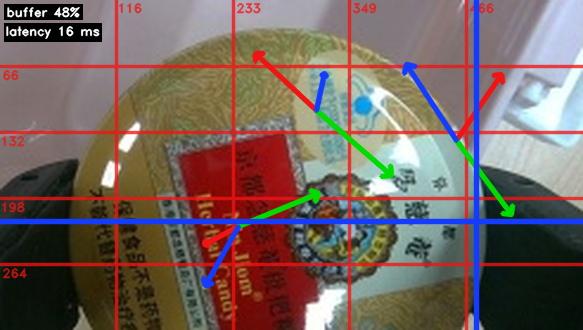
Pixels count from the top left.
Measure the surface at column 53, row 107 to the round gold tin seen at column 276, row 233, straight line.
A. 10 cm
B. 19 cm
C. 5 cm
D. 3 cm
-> B. 19 cm
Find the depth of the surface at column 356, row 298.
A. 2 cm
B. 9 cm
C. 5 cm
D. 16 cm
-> B. 9 cm
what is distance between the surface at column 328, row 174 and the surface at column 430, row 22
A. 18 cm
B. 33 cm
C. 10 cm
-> A. 18 cm
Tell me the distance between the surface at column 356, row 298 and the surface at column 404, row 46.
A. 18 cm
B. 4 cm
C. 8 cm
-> A. 18 cm
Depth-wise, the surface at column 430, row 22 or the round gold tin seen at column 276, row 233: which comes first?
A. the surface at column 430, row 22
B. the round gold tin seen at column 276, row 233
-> B. the round gold tin seen at column 276, row 233
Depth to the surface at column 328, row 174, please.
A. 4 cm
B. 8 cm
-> B. 8 cm
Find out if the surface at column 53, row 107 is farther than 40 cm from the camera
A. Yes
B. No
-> B. No
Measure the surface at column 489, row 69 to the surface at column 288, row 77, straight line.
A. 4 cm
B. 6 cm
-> B. 6 cm
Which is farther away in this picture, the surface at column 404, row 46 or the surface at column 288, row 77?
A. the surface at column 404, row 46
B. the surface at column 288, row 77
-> A. the surface at column 404, row 46
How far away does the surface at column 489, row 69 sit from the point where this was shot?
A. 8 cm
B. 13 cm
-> B. 13 cm
